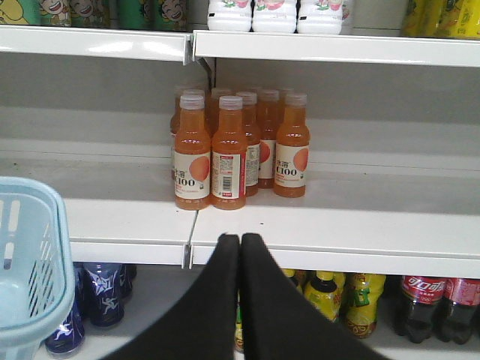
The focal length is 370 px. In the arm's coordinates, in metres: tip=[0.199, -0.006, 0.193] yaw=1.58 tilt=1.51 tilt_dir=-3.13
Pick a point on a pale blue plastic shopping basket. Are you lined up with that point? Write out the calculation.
Pale blue plastic shopping basket: pixel (37, 283)
Spot straight below the gripper: below the picture
Error right in the picture: about -0.187 m
Error up in the picture: about 0.207 m
Picture right, in the arm's axes = (cos(yaw), sin(yaw)) = (cos(1.58), sin(1.58)) = (-0.009, 1.000)
Picture up, in the arm's axes = (-sin(yaw), cos(yaw)) = (-1.000, -0.009)
Move = error right * picture right + error up * picture up = -0.187 * (-0.009, 1.000) + 0.207 * (-1.000, -0.009) = (-0.205, -0.189) m
Target = tip + move = (0.199, -0.006) + (-0.205, -0.189) = (-0.006, -0.195) m
Length of the move = sqrt((-0.205)^2 + (-0.189)^2) = 0.279 m
Lined up (within 0.02 m)? 0.279 >= 0.02, so no
